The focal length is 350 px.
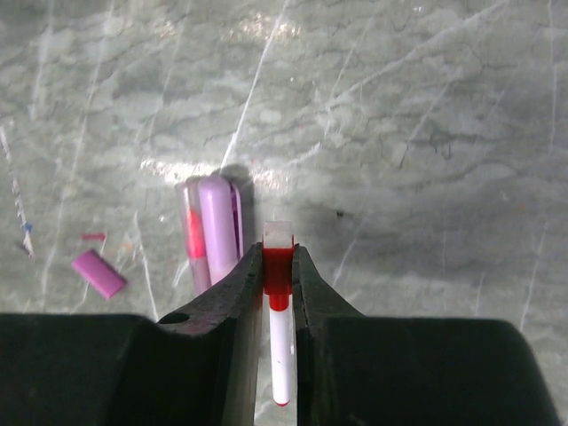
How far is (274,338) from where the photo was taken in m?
0.169

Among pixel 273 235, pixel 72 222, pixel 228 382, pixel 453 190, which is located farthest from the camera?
pixel 72 222

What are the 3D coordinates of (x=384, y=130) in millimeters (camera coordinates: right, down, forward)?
(42, -36, 156)

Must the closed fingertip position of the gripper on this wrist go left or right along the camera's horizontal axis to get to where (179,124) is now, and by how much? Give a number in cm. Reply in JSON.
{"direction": "left", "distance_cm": 5.0}

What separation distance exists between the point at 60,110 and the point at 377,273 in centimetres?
18.6

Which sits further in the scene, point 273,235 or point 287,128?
point 287,128

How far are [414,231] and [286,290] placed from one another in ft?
0.232

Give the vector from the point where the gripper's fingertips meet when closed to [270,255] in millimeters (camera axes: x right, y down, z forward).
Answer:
(-3, -2, -15)

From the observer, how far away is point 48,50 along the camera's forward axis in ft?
0.559

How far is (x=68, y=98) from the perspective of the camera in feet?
0.582

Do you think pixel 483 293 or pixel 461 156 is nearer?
pixel 461 156

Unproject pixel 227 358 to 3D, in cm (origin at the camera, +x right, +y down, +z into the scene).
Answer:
(-1.2, 2.8, 6.6)

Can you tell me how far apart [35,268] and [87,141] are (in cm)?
10.1

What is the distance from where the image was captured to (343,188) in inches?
6.62

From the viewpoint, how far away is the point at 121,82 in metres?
0.169

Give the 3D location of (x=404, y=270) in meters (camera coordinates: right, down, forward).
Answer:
(0.058, 0.030, 0.177)

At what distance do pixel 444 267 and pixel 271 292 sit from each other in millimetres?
90

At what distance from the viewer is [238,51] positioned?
15.5 cm

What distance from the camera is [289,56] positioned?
0.498 feet

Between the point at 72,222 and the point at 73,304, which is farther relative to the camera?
the point at 73,304

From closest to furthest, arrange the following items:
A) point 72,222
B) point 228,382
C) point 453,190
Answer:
1. point 228,382
2. point 453,190
3. point 72,222

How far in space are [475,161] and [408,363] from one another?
14.5cm

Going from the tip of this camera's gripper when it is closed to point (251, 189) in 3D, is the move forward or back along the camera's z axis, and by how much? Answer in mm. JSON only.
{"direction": "forward", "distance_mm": 27}

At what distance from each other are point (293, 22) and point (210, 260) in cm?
11.5

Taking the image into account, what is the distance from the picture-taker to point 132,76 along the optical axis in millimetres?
167

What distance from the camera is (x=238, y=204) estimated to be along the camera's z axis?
0.551 feet

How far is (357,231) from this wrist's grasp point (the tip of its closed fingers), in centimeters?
4.7
